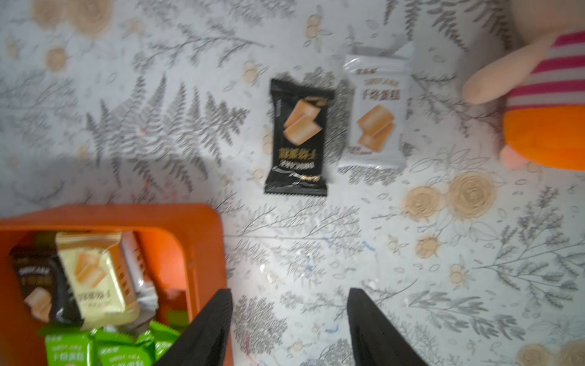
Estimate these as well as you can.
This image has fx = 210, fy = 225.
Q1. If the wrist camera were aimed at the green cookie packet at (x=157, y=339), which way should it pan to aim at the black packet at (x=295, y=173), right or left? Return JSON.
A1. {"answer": "right"}

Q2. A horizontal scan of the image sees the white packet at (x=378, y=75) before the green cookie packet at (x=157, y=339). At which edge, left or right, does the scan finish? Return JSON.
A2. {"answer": "left"}

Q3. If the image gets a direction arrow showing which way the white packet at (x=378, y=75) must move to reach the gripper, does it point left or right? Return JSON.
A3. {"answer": "left"}

